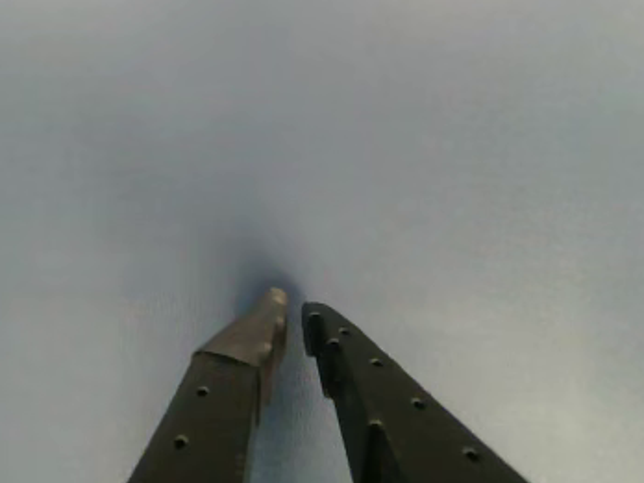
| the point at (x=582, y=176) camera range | 13.6 cm |
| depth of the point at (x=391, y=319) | 13.3 cm |
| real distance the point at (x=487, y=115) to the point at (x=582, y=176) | 2.9 cm |
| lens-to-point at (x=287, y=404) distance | 12.9 cm |
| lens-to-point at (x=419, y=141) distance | 12.6 cm |
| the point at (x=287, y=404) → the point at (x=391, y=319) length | 3.6 cm |
